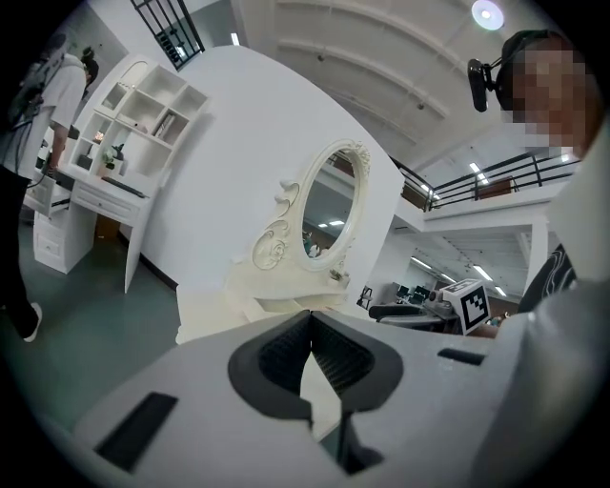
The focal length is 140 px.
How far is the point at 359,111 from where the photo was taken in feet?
12.661

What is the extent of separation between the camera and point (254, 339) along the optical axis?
62mm

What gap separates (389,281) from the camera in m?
3.894

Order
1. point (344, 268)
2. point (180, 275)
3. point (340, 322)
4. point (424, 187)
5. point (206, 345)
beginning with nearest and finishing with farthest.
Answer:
point (206, 345) → point (340, 322) → point (180, 275) → point (344, 268) → point (424, 187)

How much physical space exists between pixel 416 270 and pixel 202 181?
6572 millimetres

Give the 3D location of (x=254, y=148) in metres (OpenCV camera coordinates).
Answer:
(-0.159, -0.286, 0.378)

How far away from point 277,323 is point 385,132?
6.291 metres

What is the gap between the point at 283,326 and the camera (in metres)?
0.079

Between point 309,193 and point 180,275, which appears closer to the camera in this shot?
point 180,275

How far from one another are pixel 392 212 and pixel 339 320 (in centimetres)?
142.1

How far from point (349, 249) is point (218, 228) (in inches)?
30.15

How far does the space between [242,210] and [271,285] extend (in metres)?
0.272

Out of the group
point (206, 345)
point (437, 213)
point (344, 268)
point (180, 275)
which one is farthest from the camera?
point (437, 213)

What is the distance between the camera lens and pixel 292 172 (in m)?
0.470

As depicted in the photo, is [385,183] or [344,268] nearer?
[344,268]

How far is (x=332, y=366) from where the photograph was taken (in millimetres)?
73

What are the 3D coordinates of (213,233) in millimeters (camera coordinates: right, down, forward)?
(-265, -23, 367)

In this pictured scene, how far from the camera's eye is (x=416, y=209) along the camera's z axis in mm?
2875

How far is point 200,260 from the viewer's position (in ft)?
1.173

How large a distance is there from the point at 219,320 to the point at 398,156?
644.8 cm

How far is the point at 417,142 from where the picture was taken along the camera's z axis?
3.768 m

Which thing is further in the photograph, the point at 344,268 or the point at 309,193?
the point at 344,268

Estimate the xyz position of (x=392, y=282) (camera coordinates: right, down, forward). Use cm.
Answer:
(260.9, 123.6, 391.1)
